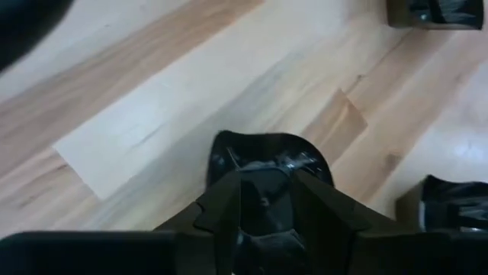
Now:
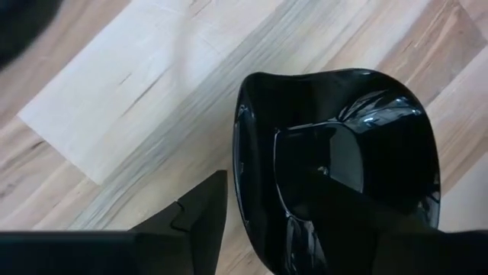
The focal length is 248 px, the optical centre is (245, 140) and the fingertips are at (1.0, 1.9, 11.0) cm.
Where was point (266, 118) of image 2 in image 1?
[231, 160]
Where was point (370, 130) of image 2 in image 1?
[291, 172]
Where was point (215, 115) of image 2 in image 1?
[193, 158]
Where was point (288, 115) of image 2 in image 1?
[245, 159]
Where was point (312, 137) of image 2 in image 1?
[257, 174]
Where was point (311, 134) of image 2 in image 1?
[259, 173]
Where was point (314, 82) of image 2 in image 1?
[262, 139]
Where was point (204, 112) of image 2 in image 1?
[186, 155]
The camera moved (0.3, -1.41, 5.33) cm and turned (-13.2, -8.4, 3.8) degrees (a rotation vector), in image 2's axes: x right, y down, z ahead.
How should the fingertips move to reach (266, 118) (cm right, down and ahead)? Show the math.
Match in image 1: (231, 160)
Lens distortion: small, but the parallax is too slight for a reliable depth
Estimated depth ≈ 9.1 cm
Right of the camera = (x - centre x) × depth / focal length = (266 - 245) × 9.1 / 248 = 0.8 cm
Down from the camera = (y - centre y) × depth / focal length = (118 - 140) × 9.1 / 248 = -0.8 cm
From the fingertips = (right, down, depth) - fingertips = (0.8, -0.8, 9.1) - (1.0, 1.9, 11.0) = (-0.2, -2.7, -1.9) cm
Is that point where the fingertips would close? no
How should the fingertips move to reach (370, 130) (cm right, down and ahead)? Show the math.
Match in image 1: (291, 172)
Lens distortion: small
Without the rotation = (291, 172) rotated by (13.2, 8.4, -3.8) degrees = (330, 110)
Parallax in x = 330 - 370 = -40 px
Pixels from centre = 330 - 245 = 85 px
Depth = (focal length × move right - pixels from centre × move ahead) / parallax = (248 × 0.3 - 85 × 5.33) / (-40) = (74.4 - 453.05) / (-40) = -378.65 / (-40) = 9.5 cm
Right of the camera = (x - centre x) × depth / focal length = (370 - 245) × 9.5 / 248 = 4.8 cm
Down from the camera = (y - centre y) × depth / focal length = (130 - 140) × 9.5 / 248 = -0.4 cm
From the fingertips = (right, down, depth) - fingertips = (4.8, -0.4, 9.5) - (1.0, 1.9, 11.0) = (3.8, -2.3, -1.5) cm
Is that point where the fingertips would close? no
